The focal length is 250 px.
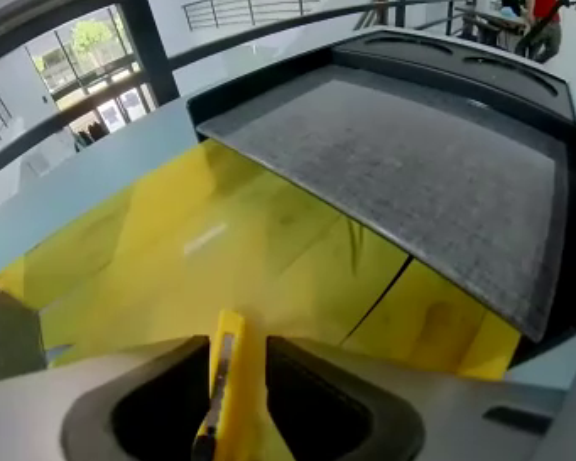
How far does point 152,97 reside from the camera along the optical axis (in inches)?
18.38

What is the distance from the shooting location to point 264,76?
0.168 m

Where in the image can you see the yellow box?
[190, 255]

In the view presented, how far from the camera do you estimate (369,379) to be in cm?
6.5

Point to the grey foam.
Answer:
(424, 171)

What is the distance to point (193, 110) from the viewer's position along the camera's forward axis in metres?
0.144

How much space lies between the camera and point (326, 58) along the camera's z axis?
0.649 ft

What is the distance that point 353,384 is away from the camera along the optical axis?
0.063 m

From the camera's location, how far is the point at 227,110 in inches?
6.26
